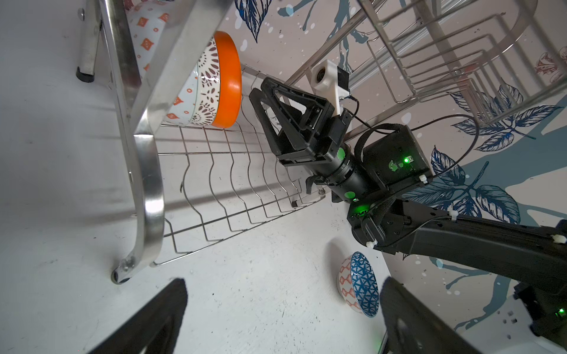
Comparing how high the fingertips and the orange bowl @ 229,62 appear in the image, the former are lower.
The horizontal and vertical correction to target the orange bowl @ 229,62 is 6 cm to the left and 9 cm up.
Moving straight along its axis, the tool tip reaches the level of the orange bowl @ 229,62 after 18 cm.
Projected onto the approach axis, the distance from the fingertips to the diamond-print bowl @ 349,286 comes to 20 cm.
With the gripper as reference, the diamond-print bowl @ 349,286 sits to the right.
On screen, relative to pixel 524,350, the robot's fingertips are higher.
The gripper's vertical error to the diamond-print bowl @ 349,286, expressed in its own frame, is 28 cm down.
